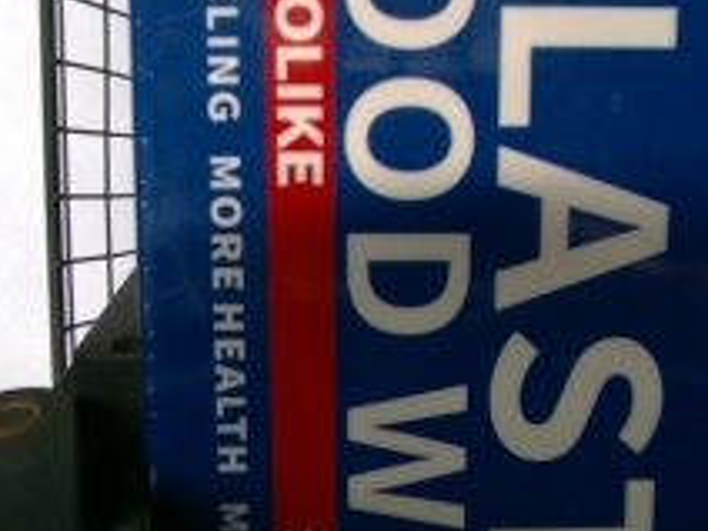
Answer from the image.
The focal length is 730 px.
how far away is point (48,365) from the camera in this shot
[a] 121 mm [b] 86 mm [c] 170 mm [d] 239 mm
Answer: d
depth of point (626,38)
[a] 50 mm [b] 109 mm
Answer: a
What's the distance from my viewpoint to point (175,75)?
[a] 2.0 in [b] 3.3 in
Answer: a
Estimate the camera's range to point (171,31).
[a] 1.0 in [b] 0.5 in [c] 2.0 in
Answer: c
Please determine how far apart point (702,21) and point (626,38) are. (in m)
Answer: 0.005 m
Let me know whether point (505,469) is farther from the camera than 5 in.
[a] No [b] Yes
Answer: a
